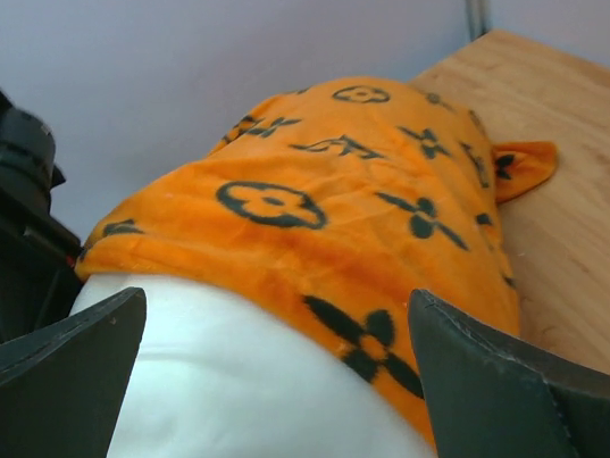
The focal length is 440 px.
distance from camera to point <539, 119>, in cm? Approximately 62.2 centimetres.
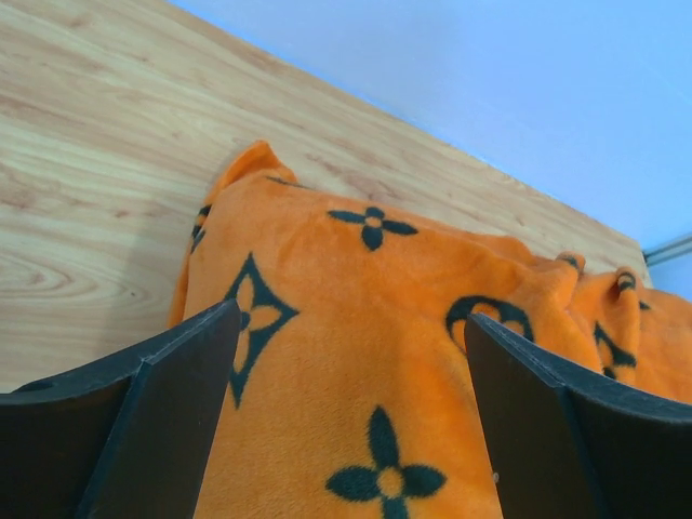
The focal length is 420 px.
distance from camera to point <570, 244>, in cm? Approximately 71.8 centimetres.
